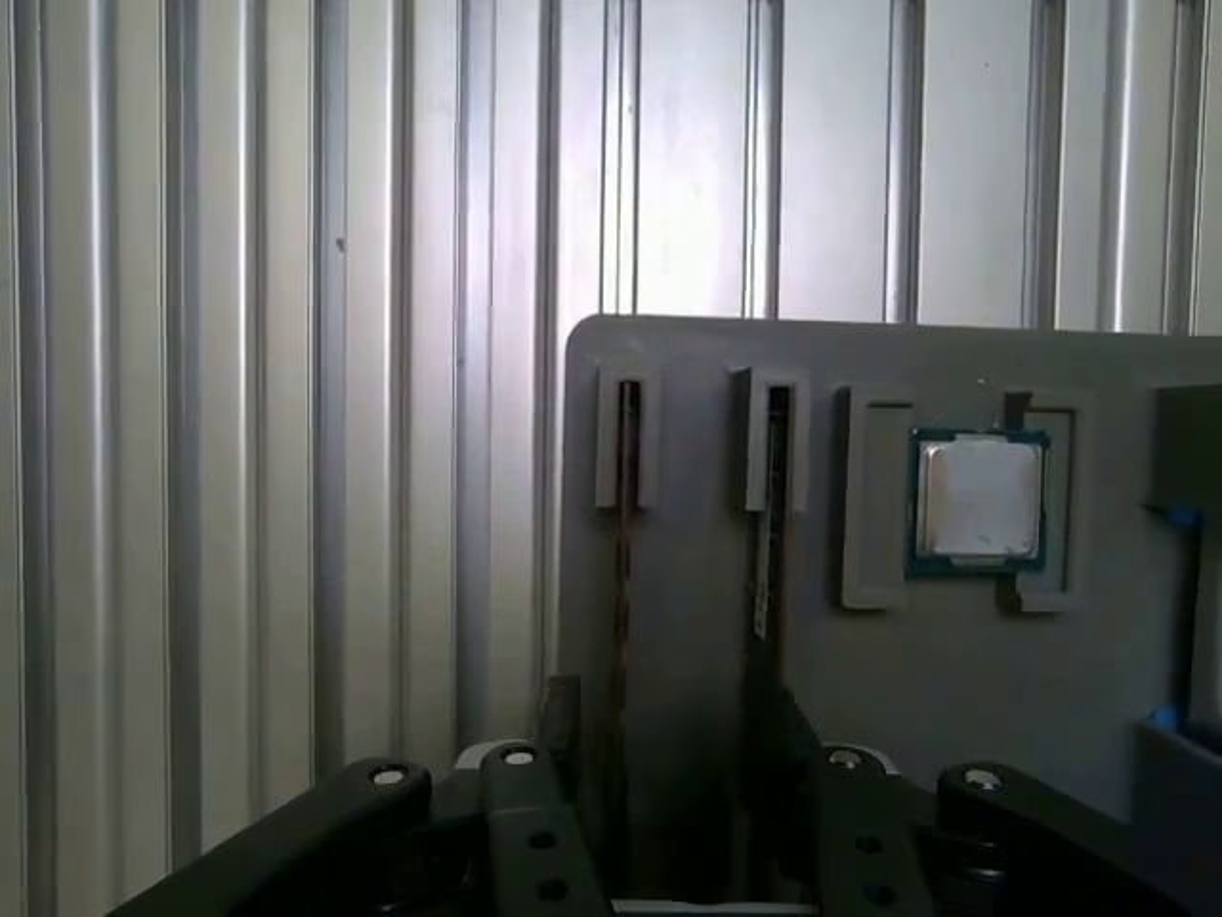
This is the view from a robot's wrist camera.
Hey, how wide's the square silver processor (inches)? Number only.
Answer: 1.3
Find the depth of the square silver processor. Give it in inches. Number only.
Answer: 7.5
